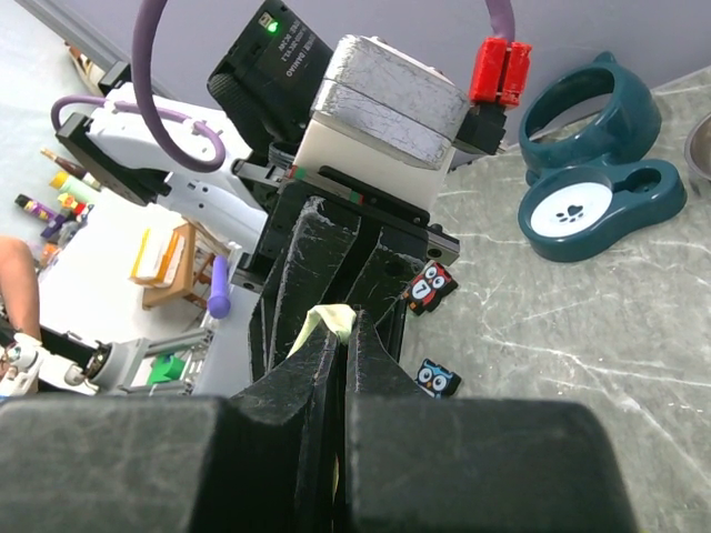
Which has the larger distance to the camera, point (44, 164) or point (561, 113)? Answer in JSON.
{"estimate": "point (44, 164)"}
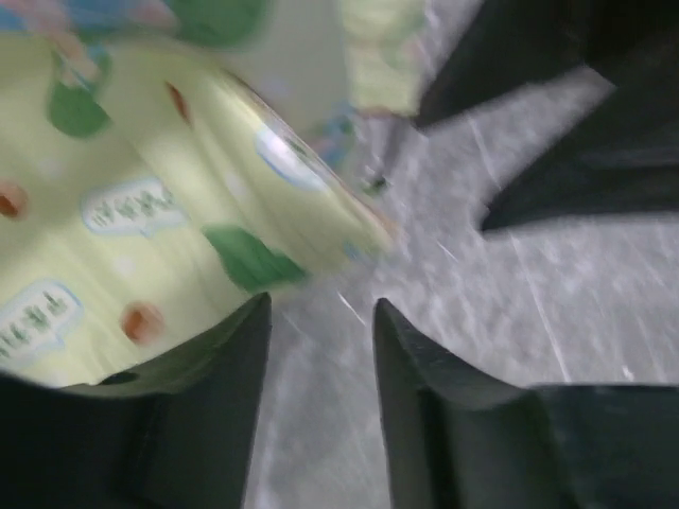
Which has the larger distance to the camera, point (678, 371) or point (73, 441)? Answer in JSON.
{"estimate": "point (678, 371)"}
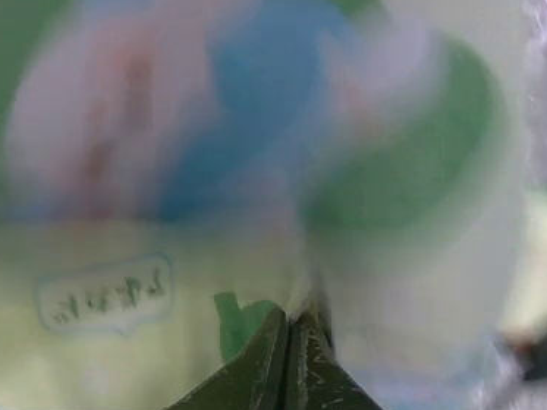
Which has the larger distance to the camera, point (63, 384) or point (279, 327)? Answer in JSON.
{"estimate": "point (63, 384)"}
